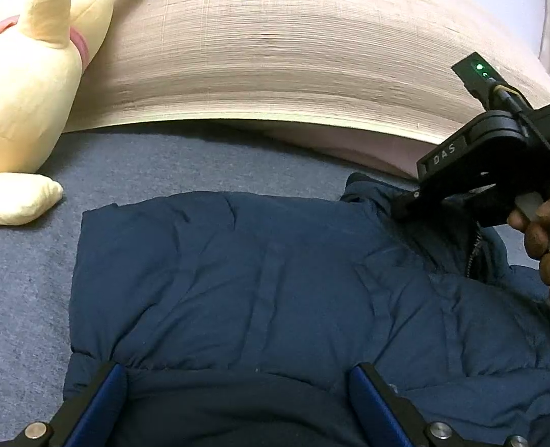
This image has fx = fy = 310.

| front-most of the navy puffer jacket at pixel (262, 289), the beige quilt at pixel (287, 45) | the navy puffer jacket |
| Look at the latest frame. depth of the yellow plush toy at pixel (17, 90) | 0.173 m |
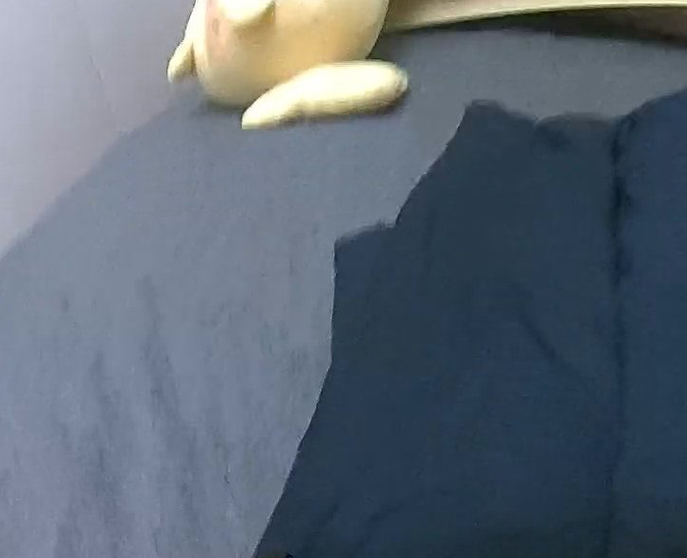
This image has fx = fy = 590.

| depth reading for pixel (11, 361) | 0.284 m |
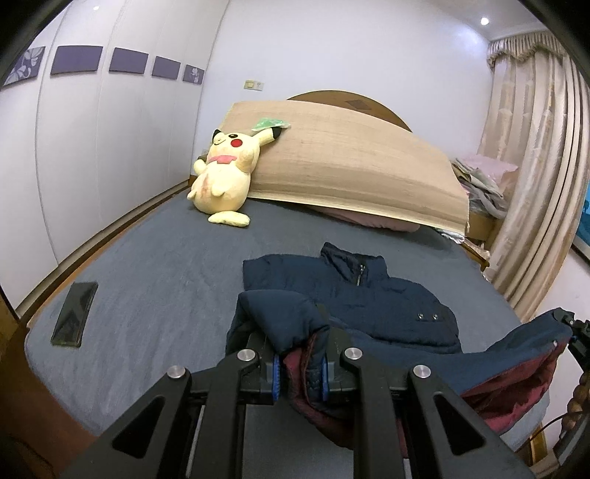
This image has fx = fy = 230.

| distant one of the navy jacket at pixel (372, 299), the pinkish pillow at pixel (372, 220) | the pinkish pillow |
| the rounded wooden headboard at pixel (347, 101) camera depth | 1.547 m |
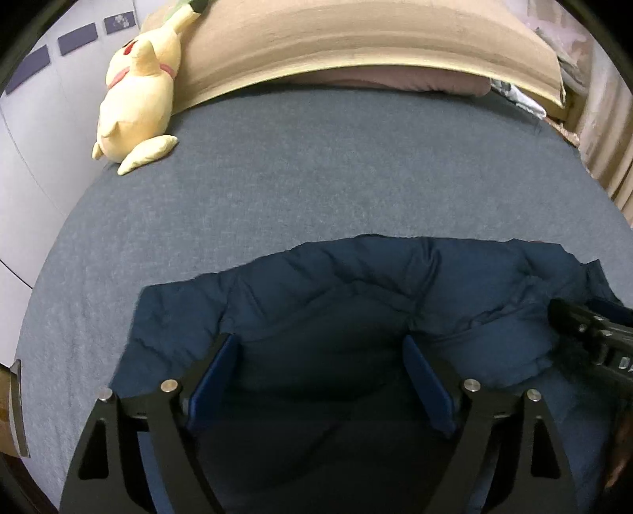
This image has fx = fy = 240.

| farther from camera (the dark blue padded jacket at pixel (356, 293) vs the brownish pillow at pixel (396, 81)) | the brownish pillow |
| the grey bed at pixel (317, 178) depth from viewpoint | 0.248 m |
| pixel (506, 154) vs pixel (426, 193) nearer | pixel (426, 193) |
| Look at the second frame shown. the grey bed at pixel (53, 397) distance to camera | 0.248 m |
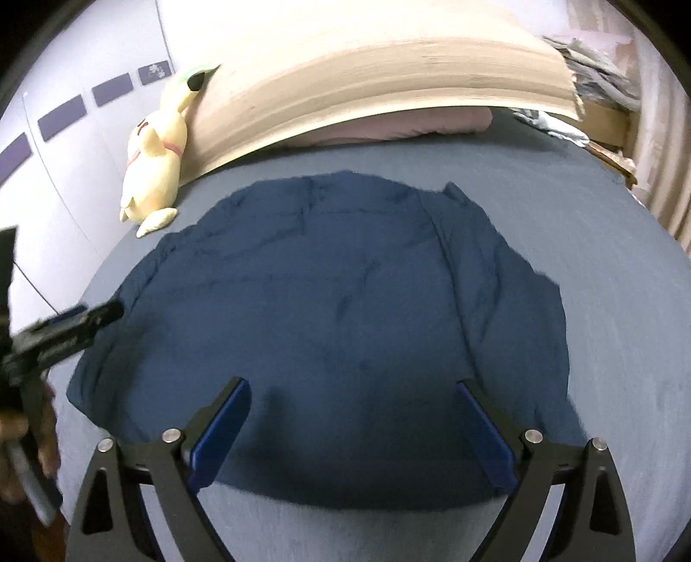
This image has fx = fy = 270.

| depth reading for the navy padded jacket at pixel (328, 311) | 0.181 m |
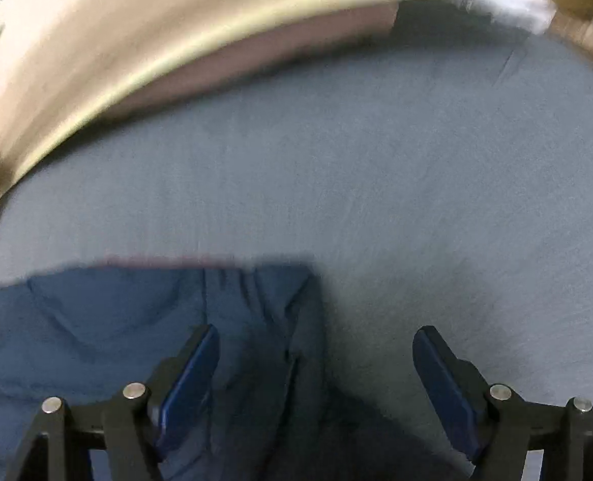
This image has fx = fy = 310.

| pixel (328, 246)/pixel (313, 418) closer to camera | pixel (313, 418) |
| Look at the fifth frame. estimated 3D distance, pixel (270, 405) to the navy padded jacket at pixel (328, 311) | 0.074 m |
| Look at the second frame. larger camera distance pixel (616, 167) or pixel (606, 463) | pixel (616, 167) |
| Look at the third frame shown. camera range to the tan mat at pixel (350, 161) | 0.770 m |
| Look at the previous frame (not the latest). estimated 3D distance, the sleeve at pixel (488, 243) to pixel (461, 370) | 0.126 m |
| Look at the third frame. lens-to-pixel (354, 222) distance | 0.905 m |
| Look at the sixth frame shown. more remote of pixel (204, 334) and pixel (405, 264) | pixel (405, 264) |
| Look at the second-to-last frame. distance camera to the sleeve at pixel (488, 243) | 0.206 m |
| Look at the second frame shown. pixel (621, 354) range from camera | 0.139 m |
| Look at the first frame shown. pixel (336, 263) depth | 0.160 m |
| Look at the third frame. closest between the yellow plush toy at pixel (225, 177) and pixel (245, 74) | the yellow plush toy at pixel (225, 177) |
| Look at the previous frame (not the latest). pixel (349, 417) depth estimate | 0.137 m |
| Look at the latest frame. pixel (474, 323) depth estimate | 0.151 m |
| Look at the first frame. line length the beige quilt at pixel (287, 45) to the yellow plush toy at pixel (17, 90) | 0.293 m |
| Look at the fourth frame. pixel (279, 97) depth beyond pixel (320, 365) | 0.292 m |
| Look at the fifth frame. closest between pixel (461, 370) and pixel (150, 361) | pixel (461, 370) |
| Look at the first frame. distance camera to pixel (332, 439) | 0.085 m |
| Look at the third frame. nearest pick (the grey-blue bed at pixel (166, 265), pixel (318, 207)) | the grey-blue bed at pixel (166, 265) |
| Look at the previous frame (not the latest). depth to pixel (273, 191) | 0.279 m |
